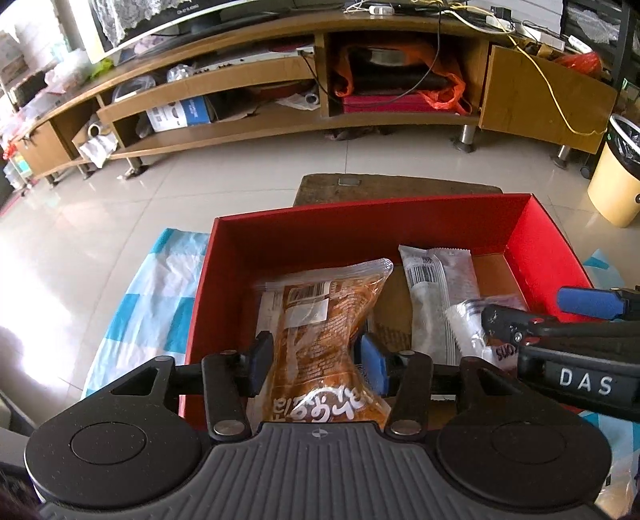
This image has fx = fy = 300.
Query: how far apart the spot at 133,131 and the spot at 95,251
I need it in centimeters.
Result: 41.9 centimetres.
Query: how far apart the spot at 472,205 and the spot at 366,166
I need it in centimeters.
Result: 56.9 centimetres.
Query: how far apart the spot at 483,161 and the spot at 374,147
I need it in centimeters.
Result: 32.6 centimetres.
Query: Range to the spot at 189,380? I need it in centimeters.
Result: 9.0 centimetres.
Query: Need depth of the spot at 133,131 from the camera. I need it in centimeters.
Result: 78.5 centimetres.
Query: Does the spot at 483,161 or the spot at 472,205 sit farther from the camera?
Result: The spot at 483,161.
